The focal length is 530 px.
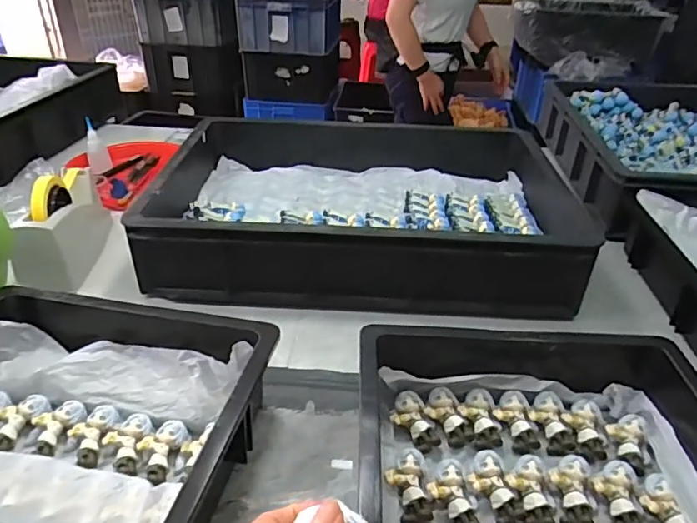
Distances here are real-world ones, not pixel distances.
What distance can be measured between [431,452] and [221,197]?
55.1 cm

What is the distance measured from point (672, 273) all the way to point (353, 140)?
0.530m

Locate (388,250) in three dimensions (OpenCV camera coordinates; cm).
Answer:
(4.9, -1.4, 65.5)

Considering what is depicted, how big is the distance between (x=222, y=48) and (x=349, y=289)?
73.97 inches

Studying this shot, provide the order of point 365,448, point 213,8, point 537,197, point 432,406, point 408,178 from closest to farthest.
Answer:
point 365,448, point 432,406, point 537,197, point 408,178, point 213,8

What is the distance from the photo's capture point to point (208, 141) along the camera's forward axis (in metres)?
0.906

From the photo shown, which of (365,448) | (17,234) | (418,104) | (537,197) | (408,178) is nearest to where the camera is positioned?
(365,448)

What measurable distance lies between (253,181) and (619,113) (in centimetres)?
75.8

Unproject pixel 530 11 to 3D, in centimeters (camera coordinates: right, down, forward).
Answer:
(63.5, -87.4, 184.3)

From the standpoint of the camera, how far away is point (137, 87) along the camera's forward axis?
2487mm

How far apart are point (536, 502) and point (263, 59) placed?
2.066 metres

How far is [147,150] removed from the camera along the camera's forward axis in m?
1.049

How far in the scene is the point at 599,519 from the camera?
44.7 cm

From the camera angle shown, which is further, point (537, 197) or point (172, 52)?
point (172, 52)

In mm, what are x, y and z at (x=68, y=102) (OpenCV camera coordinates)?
(-566, -323, 1070)

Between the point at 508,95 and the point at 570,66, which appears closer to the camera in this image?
the point at 570,66

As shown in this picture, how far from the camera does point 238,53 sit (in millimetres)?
2232

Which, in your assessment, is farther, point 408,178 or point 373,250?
point 408,178

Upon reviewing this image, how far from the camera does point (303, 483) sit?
0.475 m

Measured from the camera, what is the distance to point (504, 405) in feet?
1.727

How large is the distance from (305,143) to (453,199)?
0.291 m

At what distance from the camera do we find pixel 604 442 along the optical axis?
50.4 centimetres

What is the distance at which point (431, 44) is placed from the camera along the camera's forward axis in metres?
1.554
